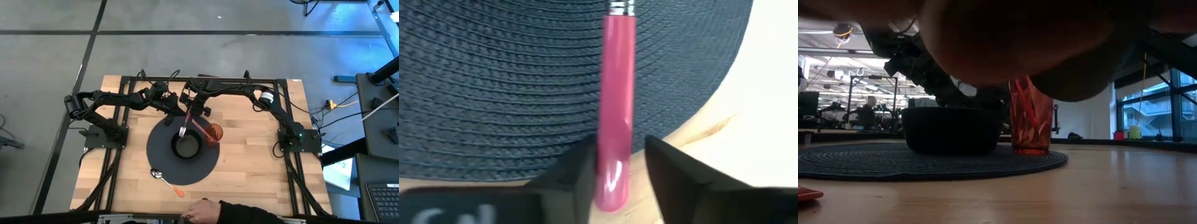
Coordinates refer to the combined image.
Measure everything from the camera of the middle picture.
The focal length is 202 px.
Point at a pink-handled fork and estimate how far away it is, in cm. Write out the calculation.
Location: (616, 106)
Endpoints: (600, 105), (633, 106)
Apparent size = sqrt((633 - 600)^2 + (106 - 105)^2) = 33 px
Physical size: about 1.6 cm
Distance = focal length * physical size / apparent size = 202 * 1.6 / 33 = 9.8 cm
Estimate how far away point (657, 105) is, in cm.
12.3
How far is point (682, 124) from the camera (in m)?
0.131
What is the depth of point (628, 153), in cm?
9.8
